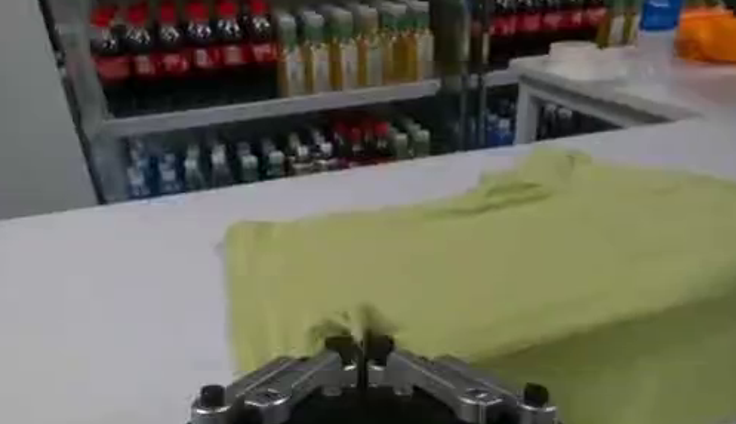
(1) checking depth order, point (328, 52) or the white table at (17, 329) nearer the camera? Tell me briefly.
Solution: Going with the white table at (17, 329).
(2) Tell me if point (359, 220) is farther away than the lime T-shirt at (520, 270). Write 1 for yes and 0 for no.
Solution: 1
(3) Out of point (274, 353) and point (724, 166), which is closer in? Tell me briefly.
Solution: Point (274, 353), it seems.
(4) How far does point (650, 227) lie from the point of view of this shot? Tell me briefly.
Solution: Depth: 43.6 centimetres.
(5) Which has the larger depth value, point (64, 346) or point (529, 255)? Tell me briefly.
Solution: point (529, 255)
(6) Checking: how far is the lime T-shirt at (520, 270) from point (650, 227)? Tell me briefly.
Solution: 13.2 centimetres or so.
